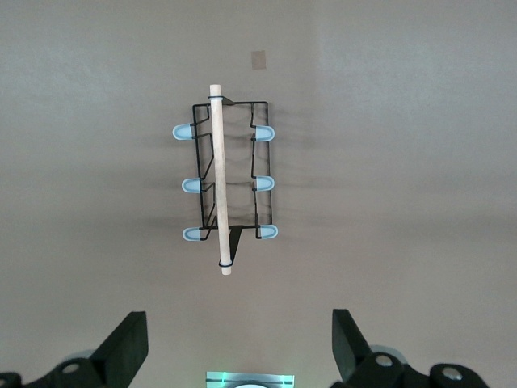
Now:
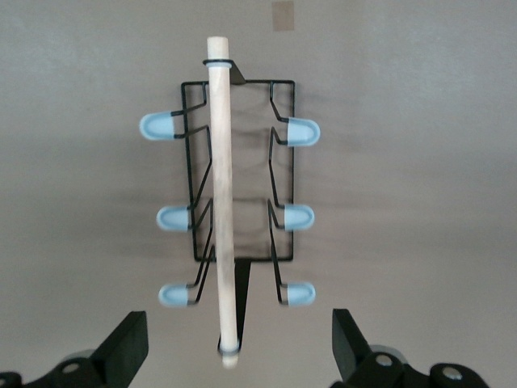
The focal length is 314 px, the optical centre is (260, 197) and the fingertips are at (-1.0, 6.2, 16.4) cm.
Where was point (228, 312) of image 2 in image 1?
[224, 237]
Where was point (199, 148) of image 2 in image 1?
[205, 148]
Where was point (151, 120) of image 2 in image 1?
[178, 129]
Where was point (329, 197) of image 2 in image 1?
[295, 180]
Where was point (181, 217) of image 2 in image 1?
[196, 185]
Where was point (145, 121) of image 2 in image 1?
[175, 130]
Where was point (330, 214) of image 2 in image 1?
[297, 192]
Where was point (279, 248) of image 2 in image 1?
[262, 218]
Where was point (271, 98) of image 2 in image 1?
[252, 113]
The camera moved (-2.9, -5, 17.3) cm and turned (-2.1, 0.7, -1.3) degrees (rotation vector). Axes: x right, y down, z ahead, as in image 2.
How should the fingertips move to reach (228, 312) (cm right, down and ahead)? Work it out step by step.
In image 1: (224, 237)
Lens distortion: small
With the camera's turn undone = (224, 237) rotated by (2.1, -0.7, 1.3) degrees = (219, 225)
Parallax in y = 225 − 312 = -87 px
Pixels from centre = 225 − 197 = 28 px
Depth = (focal length × move down − pixels from centre × move ahead) / parallax = (314 × (-5) − 28 × 17.3) / (-87) = (-1570 − 484.4) / (-87) = -2054.4 / (-87) = 23.6 cm
Right of the camera = (x − centre x) × depth / focal length = (228 − 260) × 23.6 / 314 = -2.4 cm
Down from the camera = (y − centre y) × depth / focal length = (312 − 197) × 23.6 / 314 = 8.6 cm
Offset = (right, down, depth) − fingertips = (-2.4, 8.6, 23.6) − (-1.0, 6.2, 16.4) = (-1.4, 2.4, 7.2) cm
Between the fingers? no
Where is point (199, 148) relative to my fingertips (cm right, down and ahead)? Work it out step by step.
In image 1: (205, 148)
Lens distortion: small
With the camera's turn undone = (205, 148) rotated by (2.1, -0.7, 1.3) degrees = (202, 135)
Parallax in y = 135 − 148 = -13 px
Pixels from centre = 135 − 197 = -62 px
Depth = (focal length × move down − pixels from centre × move ahead) / parallax = (314 × (-5) − (-62) × 17.3) / (-13) = (-1570 − (-1072.6)) / (-13) = -497.4 / (-13) = 38.3 cm
Right of the camera = (x − centre x) × depth / focal length = (199 − 260) × 38.3 / 314 = -7.4 cm
Down from the camera = (y − centre y) × depth / focal length = (148 − 197) × 38.3 / 314 = -6.0 cm
Offset = (right, down, depth) − fingertips = (-7.4, -6.0, 38.3) − (-1.0, 6.2, 16.4) = (-6.4, -12.2, 21.9) cm
Between the fingers? no
